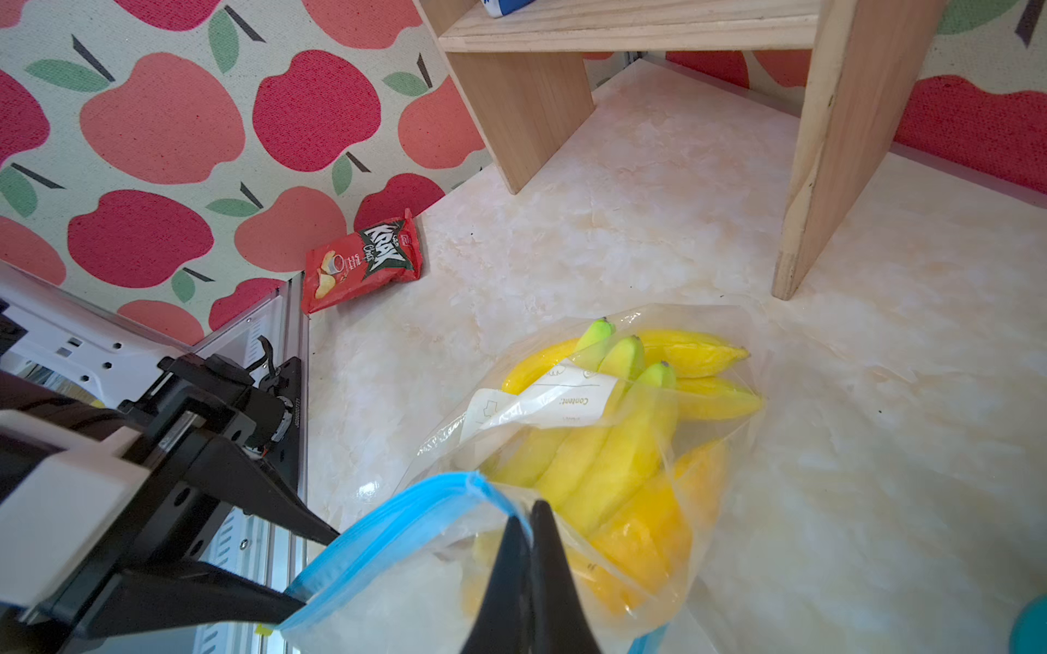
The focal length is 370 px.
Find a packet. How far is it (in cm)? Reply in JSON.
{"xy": [376, 255], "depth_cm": 57.5}
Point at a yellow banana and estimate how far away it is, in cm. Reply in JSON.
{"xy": [717, 391], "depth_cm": 26.1}
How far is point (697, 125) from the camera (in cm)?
49.4
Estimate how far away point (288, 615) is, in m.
0.177
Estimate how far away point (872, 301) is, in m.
0.300
